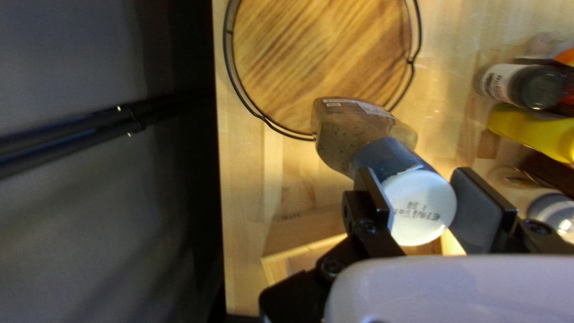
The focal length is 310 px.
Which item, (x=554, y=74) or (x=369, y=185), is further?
(x=554, y=74)

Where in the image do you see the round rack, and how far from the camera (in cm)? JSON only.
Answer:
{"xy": [323, 54], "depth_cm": 41.0}

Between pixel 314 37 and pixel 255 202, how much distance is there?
270 mm

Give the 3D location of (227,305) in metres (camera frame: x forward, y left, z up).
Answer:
(0.606, 0.113, -0.267)

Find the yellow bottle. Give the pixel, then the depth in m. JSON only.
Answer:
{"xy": [533, 128], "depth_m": 0.351}

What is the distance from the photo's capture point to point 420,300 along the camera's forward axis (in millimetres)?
69

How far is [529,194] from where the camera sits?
0.373m

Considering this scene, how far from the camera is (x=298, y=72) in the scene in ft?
1.379

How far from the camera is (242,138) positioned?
48.8 cm

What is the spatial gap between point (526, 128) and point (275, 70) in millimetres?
309

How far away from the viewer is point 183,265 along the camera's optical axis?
735 millimetres

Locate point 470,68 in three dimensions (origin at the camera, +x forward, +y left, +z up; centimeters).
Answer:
(42.0, -24.7, 13.3)

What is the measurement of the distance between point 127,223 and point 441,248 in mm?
500

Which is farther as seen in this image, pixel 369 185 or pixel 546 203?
pixel 546 203

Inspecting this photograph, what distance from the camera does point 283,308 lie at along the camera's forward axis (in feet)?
0.304

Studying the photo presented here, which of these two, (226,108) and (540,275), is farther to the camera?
(226,108)

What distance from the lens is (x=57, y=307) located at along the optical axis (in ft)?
1.310

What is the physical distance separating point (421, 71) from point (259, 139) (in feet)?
0.820

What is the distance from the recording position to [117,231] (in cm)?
50.7
